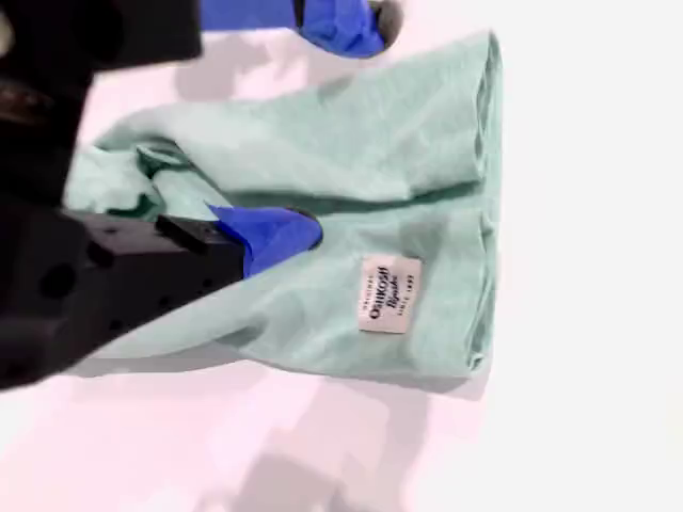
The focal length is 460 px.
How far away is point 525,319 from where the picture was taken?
11.6cm

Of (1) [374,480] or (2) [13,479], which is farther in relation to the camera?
(2) [13,479]

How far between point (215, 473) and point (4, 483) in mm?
128

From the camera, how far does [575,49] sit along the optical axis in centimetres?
12.4

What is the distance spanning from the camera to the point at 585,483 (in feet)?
0.34

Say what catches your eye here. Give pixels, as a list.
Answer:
- sewn label (388, 293)

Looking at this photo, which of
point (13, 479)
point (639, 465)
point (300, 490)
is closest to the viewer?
point (639, 465)

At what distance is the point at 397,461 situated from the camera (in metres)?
0.13

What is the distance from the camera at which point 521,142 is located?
12.6 centimetres

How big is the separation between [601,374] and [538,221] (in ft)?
0.14

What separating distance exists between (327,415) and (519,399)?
0.06m

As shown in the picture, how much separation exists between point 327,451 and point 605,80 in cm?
13.6

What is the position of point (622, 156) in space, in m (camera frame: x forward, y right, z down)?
(0.112, 0.062, -0.024)

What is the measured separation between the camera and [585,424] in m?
0.10

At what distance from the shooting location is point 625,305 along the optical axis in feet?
0.35

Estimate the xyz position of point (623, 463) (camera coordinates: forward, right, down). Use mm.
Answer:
(100, 55, 51)

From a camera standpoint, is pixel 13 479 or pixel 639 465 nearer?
pixel 639 465

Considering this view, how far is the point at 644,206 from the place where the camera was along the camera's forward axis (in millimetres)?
108
